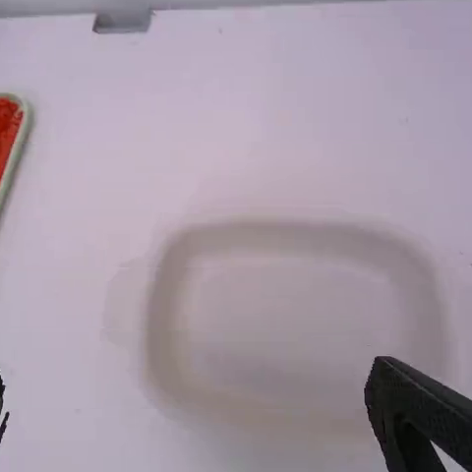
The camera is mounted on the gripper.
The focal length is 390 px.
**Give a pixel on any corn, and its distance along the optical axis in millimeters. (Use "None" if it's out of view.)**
None

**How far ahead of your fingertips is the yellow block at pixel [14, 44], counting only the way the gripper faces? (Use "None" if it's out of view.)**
None

